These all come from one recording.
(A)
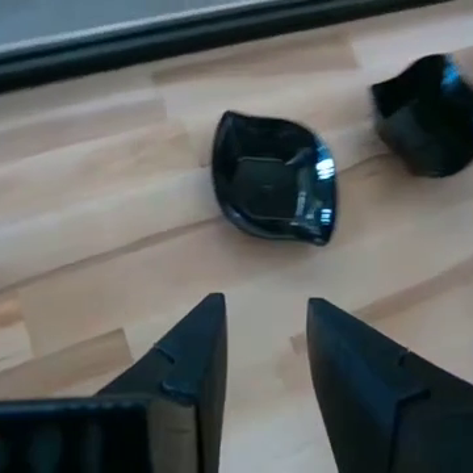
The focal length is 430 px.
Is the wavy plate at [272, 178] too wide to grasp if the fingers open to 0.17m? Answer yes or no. no
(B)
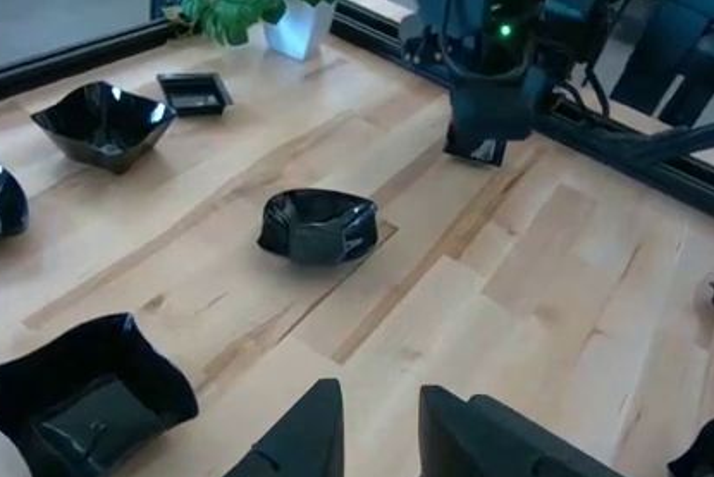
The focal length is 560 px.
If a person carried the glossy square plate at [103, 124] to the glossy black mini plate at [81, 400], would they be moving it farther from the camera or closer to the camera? closer
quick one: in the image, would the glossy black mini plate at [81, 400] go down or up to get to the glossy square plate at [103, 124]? up
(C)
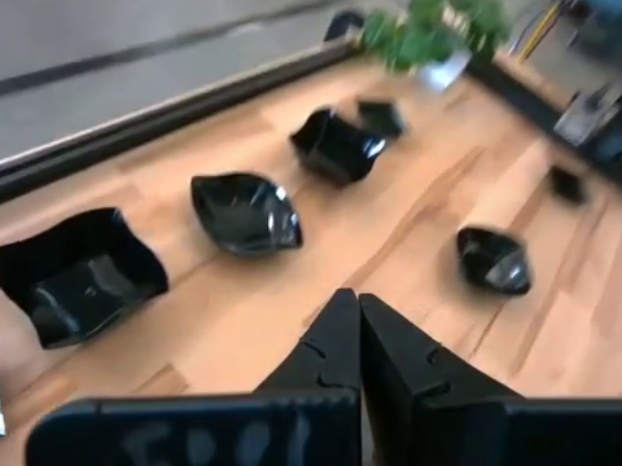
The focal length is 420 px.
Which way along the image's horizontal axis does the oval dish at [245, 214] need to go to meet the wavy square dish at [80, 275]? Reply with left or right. left
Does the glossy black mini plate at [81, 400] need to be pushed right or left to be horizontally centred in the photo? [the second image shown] right
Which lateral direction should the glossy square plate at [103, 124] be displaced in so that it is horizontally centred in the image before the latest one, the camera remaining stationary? right
